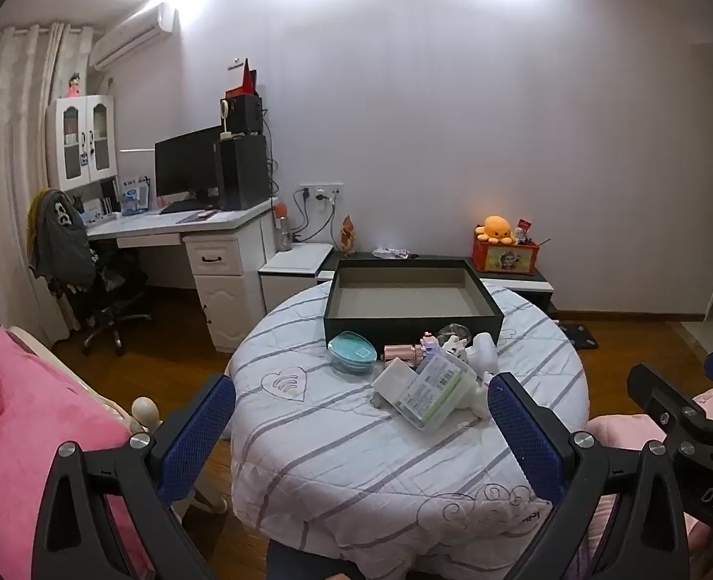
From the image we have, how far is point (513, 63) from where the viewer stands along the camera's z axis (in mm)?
1152

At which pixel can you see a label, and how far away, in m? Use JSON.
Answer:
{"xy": [427, 392], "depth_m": 0.320}

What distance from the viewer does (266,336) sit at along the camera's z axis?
49.3 centimetres

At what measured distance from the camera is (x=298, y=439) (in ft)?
1.030

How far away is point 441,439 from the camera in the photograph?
306 mm

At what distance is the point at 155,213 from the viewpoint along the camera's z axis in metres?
1.629

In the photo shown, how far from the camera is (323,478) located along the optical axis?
0.270 meters

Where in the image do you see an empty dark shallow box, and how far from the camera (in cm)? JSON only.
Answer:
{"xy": [410, 297], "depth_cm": 60.7}

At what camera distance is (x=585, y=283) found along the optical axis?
1.609 m

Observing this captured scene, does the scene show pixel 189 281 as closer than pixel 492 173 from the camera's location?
No

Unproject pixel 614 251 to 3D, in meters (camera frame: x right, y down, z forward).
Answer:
(1.723, -0.249, 1.478)

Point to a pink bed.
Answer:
(21, 432)

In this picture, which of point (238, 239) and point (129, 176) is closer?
point (238, 239)

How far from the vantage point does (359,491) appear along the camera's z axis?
0.841ft

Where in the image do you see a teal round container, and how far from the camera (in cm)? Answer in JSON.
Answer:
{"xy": [350, 353], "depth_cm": 41.5}

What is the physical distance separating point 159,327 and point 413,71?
2188mm

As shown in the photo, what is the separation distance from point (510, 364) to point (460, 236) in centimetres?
134.1

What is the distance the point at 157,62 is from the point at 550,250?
293.6cm

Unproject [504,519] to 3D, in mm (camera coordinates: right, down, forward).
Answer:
(158, 246, 228)

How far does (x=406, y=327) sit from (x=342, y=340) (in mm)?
98

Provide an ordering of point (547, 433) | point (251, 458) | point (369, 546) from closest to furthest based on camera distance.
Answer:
point (547, 433) < point (369, 546) < point (251, 458)

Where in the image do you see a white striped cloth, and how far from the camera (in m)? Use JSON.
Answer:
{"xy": [346, 456], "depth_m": 0.292}
